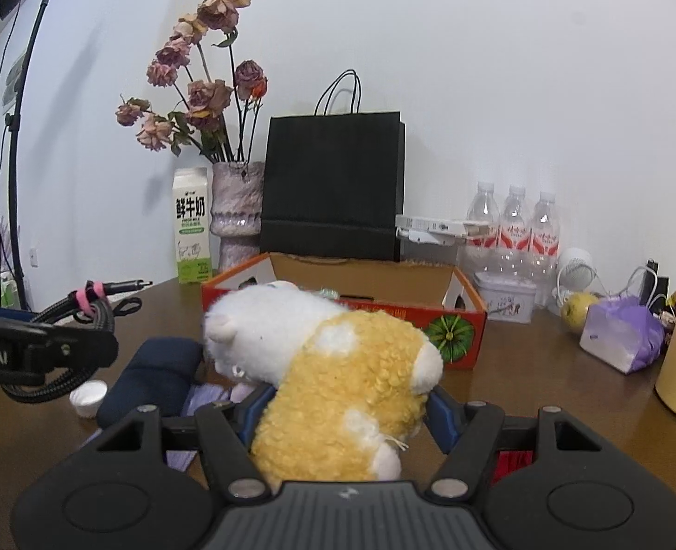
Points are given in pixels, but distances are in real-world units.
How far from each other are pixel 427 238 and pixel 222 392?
396mm

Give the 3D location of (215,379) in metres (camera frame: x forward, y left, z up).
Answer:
(0.320, 0.124, -0.102)

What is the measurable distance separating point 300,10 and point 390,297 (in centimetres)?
67.7

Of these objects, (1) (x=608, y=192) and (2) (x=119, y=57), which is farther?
(2) (x=119, y=57)

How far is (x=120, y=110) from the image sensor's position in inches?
22.75

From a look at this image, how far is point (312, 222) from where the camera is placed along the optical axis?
0.607 metres

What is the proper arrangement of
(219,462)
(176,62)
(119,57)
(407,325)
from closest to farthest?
(219,462) → (407,325) → (176,62) → (119,57)

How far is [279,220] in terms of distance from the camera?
624 millimetres

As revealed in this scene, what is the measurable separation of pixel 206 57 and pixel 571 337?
0.990 meters

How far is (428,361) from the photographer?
0.383ft

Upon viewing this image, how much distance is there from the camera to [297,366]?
0.116 meters

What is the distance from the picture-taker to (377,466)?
0.279ft

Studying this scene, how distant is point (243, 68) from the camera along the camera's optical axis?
1.658 ft

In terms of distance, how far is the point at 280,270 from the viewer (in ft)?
1.975

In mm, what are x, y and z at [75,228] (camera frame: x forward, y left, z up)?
(984, 960, 193)

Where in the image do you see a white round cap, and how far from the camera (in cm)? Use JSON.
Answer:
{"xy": [88, 396], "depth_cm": 23.9}

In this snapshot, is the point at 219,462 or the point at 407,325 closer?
the point at 219,462

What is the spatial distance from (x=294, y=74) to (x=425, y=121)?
0.304 m
